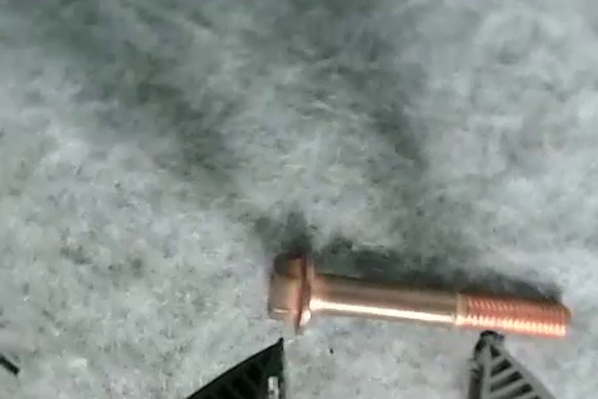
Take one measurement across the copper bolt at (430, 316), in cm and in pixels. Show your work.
Actual span ≈ 7.9 cm
Endpoints: (269, 288), (555, 338)
Apparent span = √((555 - 269)² + (338 - 288)²) = 290 px
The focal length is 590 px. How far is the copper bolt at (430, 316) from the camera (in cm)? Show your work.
Depth = focal length · actual span / apparent span = 590 · 7.9 / 290 = 16.1 cm
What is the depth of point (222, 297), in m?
0.169
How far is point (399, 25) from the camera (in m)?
0.138
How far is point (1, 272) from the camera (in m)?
0.167
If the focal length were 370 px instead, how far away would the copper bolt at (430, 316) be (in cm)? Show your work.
Depth = focal length · actual span / apparent span = 370 · 7.9 / 290 = 10.1 cm
